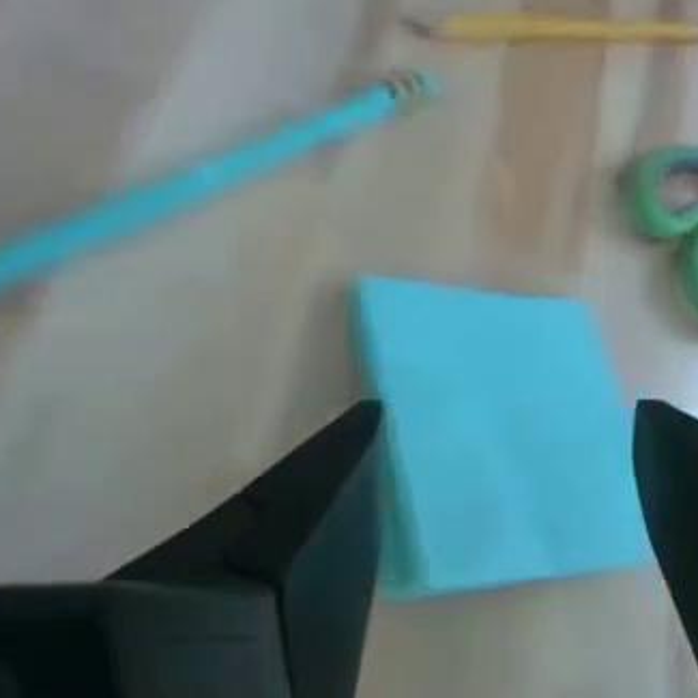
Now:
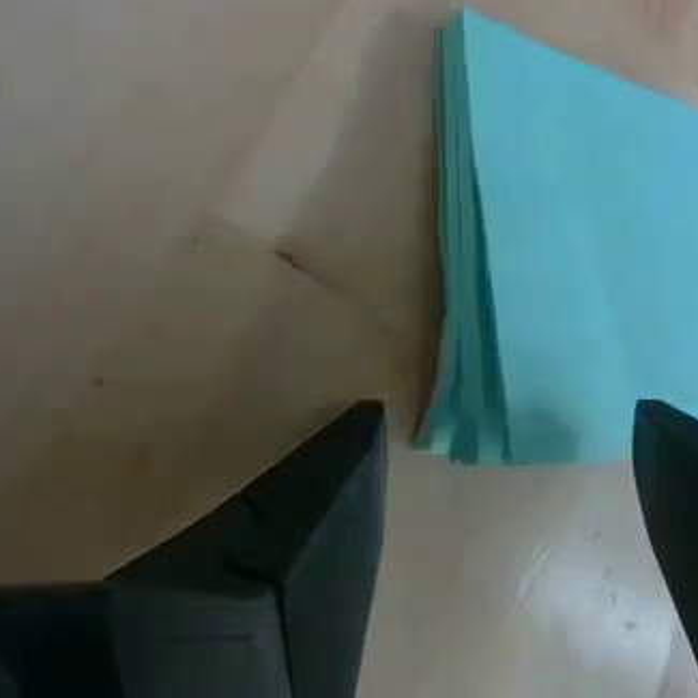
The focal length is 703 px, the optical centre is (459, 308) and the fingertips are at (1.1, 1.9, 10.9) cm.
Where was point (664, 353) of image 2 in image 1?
[563, 491]
